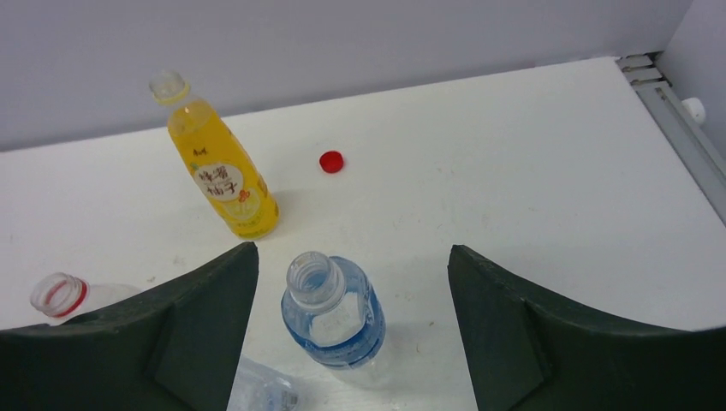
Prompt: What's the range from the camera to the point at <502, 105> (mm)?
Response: 518 millimetres.

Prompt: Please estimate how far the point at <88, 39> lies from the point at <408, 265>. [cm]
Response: 52.0 centimetres.

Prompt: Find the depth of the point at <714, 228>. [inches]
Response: 14.9 inches.

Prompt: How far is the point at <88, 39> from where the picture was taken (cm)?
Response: 49.8 centimetres.

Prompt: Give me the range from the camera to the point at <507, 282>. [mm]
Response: 101 millimetres.

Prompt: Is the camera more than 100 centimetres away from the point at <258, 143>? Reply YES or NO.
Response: NO.

